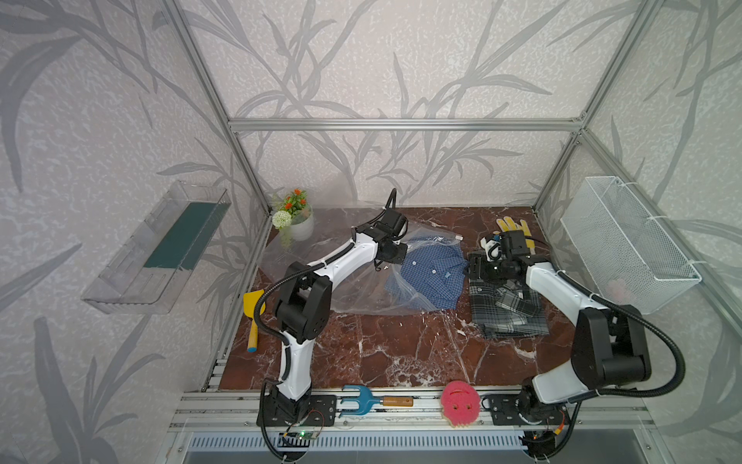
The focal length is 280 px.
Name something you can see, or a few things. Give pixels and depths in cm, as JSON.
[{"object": "white wire mesh basket", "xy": [640, 258], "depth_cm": 62.7}, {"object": "pink round scrub brush", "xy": [460, 401], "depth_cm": 73.3}, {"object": "small green circuit board", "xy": [296, 434], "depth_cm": 71.7}, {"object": "blue garden fork wooden handle", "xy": [367, 401], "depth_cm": 74.5}, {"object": "potted artificial flower plant", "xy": [295, 220], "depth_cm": 100.7}]
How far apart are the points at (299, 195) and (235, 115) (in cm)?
32.8
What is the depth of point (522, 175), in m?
1.154
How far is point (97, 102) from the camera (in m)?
0.553
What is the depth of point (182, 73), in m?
0.775
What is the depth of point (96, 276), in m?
0.552
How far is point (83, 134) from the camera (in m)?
0.531
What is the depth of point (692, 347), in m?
0.640
